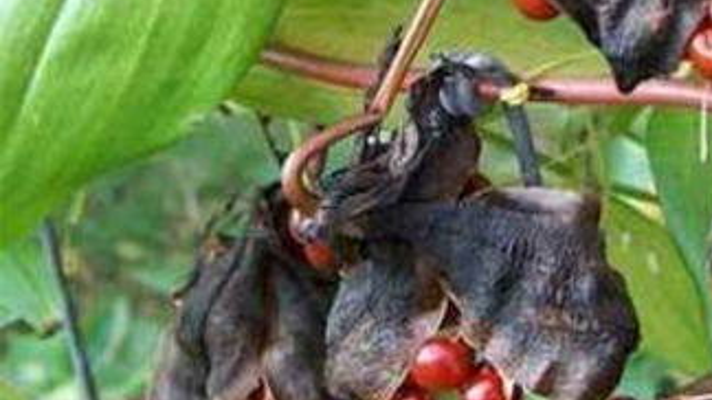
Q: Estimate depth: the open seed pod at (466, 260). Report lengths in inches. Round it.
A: About 15 in.
